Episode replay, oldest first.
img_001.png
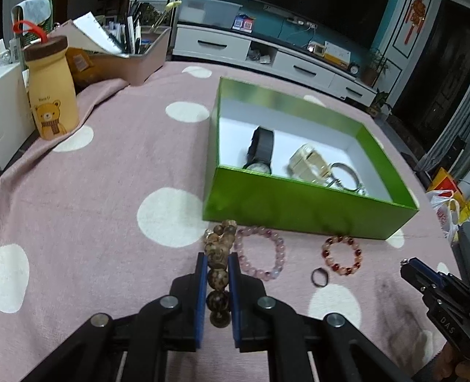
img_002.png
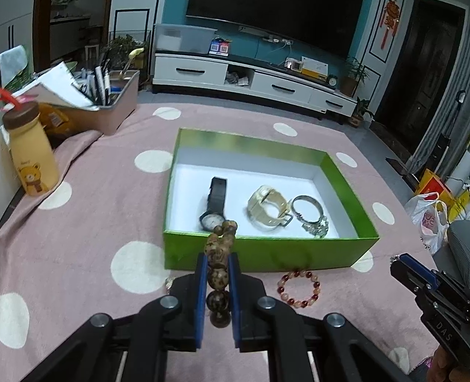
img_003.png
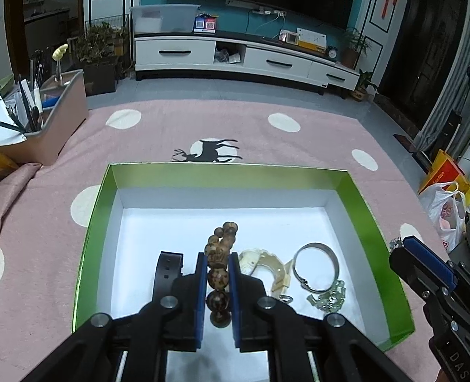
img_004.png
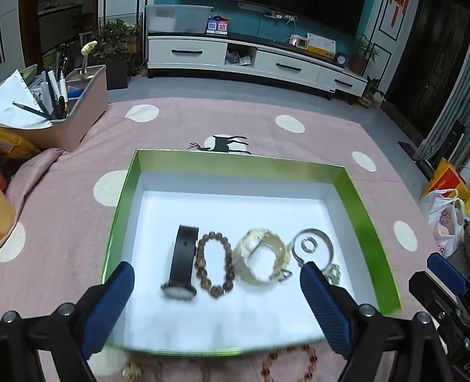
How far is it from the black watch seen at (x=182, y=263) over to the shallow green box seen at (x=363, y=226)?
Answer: 21.3 centimetres
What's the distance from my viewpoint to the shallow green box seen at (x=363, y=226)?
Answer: 24.2 centimetres
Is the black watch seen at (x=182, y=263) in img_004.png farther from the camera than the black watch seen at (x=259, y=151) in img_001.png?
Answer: no
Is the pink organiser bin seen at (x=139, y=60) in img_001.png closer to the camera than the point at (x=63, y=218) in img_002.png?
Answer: no
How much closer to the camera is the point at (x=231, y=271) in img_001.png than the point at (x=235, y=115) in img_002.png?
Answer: 47.4 centimetres
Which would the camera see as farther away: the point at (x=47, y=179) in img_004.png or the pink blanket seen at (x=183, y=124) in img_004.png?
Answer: the pink blanket seen at (x=183, y=124) in img_004.png
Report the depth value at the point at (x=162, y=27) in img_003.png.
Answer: 125.2 centimetres
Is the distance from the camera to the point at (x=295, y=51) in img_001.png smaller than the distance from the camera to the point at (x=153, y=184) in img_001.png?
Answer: no
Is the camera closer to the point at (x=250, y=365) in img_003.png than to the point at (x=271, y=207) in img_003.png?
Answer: yes
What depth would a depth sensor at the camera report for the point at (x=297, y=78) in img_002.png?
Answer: 181.4 centimetres
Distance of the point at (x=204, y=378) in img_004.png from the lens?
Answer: 15.4 centimetres
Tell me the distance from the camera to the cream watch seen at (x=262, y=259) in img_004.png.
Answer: 25.5 centimetres
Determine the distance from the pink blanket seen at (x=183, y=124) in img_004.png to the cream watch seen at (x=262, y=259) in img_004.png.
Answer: 28.8 centimetres
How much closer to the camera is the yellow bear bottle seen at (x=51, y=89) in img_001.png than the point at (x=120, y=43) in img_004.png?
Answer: 114.2 centimetres
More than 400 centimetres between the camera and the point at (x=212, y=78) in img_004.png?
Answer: no
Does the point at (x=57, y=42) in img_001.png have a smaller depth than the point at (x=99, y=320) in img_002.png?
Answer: no
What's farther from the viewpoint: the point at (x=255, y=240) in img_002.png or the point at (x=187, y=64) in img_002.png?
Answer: the point at (x=187, y=64) in img_002.png
